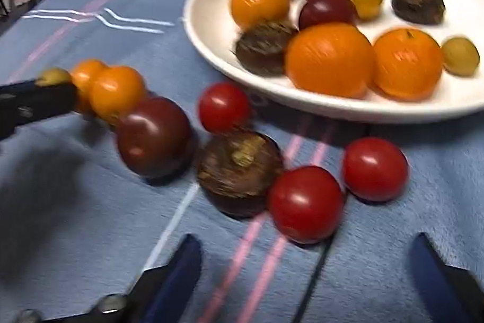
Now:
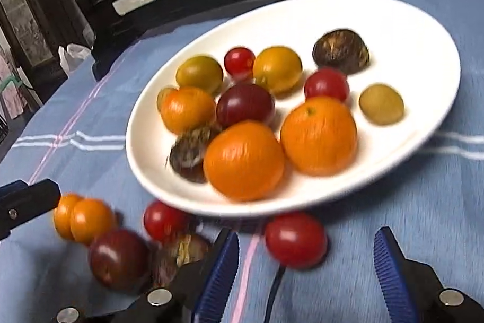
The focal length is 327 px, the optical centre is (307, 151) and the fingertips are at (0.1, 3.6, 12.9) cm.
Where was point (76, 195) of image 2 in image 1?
[101, 63]
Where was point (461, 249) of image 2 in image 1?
out of view
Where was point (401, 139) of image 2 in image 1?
[473, 92]
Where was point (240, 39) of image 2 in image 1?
out of view
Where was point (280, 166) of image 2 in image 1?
[366, 77]
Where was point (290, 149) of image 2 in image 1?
[383, 63]
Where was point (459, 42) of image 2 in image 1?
out of view
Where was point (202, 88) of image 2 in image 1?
out of view
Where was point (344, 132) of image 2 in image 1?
[437, 64]
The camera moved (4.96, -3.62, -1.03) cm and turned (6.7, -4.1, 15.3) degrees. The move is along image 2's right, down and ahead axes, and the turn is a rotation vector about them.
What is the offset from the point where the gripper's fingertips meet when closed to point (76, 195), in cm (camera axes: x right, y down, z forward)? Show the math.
In image 1: (101, 63)
Lens distortion: too large to triangulate
Estimated depth: about 21.5 cm
Right of the camera: about -18.8 cm
Down from the camera: about 3.5 cm
From the fingertips = (right, down, depth) - fingertips = (-18.8, 3.5, 21.5) - (0.1, 3.6, 12.9) = (-18.9, -0.1, 8.6) cm
Between the fingers? no
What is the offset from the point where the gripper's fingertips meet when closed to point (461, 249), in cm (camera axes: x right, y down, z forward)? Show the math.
In image 1: out of view, so can't triangulate
Estimated depth: about 14.1 cm
Right of the camera: about 7.5 cm
Down from the camera: about 4.7 cm
From the fingertips = (right, down, depth) - fingertips = (7.5, 4.7, 14.1) - (0.1, 3.6, 12.9) = (7.4, 1.1, 1.2) cm
Between the fingers? no
